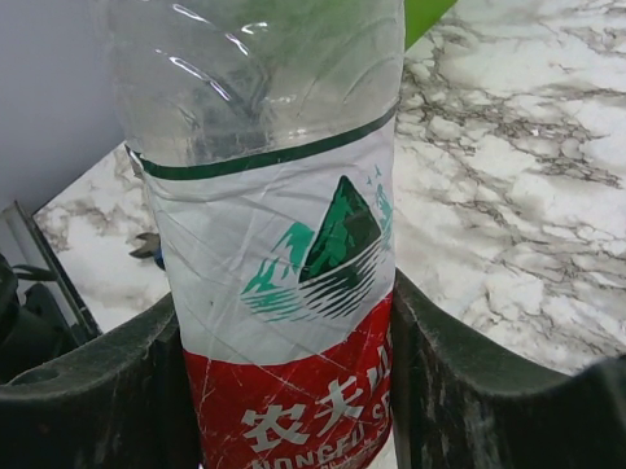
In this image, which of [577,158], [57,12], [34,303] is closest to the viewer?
[577,158]

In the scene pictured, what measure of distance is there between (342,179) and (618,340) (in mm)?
310

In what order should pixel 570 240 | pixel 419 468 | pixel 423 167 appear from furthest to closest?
pixel 423 167, pixel 570 240, pixel 419 468

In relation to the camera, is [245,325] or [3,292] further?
[3,292]

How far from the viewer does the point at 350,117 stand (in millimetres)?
87

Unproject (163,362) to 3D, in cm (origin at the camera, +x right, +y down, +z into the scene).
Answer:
(-2.6, 2.2, 9.1)

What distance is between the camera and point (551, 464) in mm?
42

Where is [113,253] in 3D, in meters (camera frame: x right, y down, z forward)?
(-0.217, 0.020, 0.559)

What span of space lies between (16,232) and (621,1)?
754 millimetres

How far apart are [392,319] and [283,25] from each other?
6.5 cm

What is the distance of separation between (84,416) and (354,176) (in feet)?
0.180

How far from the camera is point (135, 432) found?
7.6cm

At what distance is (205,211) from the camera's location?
0.086 metres

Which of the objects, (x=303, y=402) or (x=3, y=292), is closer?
(x=303, y=402)

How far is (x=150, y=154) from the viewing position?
0.087m

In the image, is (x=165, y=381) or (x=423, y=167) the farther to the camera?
(x=423, y=167)

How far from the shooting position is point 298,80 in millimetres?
82

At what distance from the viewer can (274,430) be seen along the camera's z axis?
10.0 centimetres

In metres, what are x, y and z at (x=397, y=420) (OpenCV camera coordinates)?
(0.018, 0.040, 0.110)

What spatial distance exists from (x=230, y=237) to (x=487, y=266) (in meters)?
0.333

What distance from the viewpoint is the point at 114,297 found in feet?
1.696

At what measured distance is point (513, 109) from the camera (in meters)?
0.469

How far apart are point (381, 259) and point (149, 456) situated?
5.3cm
